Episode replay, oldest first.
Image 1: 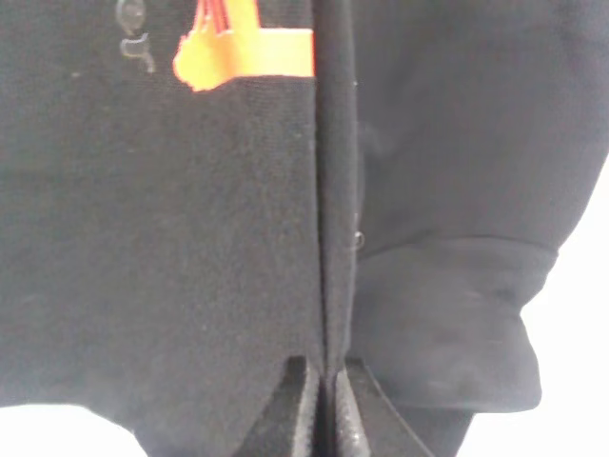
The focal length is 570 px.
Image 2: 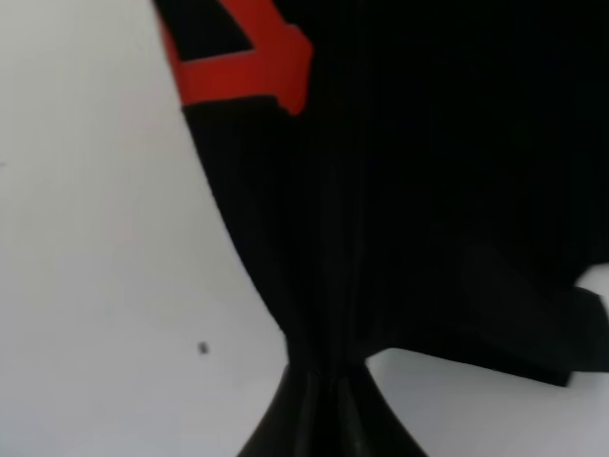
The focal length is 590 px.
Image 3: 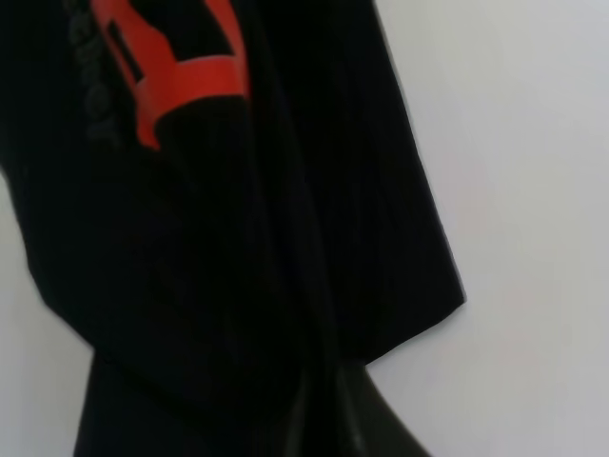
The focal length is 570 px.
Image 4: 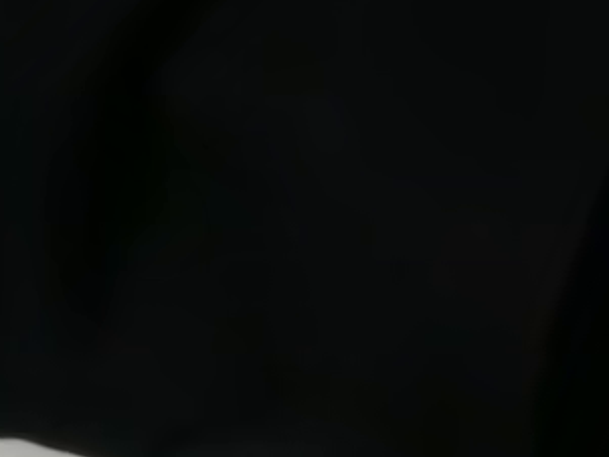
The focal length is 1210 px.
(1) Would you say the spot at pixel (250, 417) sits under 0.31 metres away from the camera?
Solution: Yep
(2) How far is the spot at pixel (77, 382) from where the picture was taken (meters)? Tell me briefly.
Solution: The camera is 0.200 metres from the spot at pixel (77, 382).
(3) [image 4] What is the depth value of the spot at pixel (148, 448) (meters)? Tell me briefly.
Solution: Somewhere near 0.203 metres.
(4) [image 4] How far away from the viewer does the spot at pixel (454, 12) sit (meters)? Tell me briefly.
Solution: It's about 0.182 metres away.
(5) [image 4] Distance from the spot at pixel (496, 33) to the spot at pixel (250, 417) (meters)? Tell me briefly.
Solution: The distance is about 0.072 metres.
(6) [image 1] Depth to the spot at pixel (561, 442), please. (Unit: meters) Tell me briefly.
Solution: Roughly 0.337 metres.
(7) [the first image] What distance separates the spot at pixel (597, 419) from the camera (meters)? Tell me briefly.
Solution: That's 0.347 metres.
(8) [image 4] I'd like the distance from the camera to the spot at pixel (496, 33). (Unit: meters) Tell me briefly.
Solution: About 0.182 metres.
